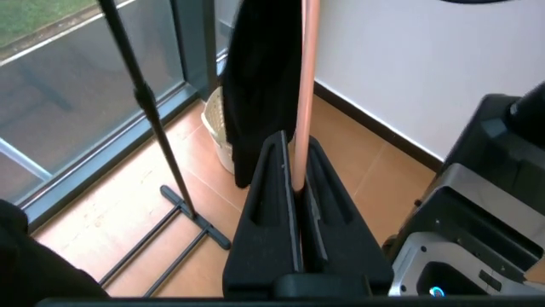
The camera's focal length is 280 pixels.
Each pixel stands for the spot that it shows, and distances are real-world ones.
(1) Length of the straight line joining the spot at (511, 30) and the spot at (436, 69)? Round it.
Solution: Roughly 25 centimeters.
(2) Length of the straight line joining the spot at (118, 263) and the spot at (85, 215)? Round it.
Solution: Roughly 24 centimeters.
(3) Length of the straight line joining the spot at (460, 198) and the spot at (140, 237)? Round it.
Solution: Roughly 106 centimeters.
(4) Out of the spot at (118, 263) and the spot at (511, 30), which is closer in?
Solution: The nearer one is the spot at (511, 30).
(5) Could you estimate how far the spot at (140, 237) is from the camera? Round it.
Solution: The camera is 107 centimeters from the spot at (140, 237).
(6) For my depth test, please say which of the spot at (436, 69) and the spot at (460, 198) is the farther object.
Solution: That's the spot at (436, 69).
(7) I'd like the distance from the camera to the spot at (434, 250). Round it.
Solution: 37 centimeters from the camera.
